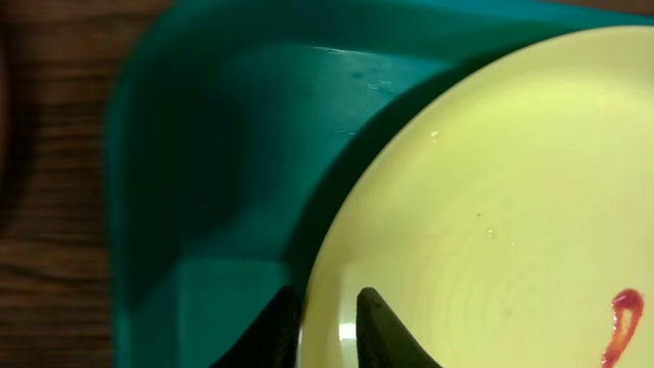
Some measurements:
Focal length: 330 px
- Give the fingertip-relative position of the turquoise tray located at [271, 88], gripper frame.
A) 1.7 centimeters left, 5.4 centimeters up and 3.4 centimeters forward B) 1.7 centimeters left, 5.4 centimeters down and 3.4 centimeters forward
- A) 1.7 centimeters left, 5.4 centimeters up and 3.4 centimeters forward
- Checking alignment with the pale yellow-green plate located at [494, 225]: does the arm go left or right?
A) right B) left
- A) right
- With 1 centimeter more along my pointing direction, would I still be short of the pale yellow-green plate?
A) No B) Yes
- B) Yes
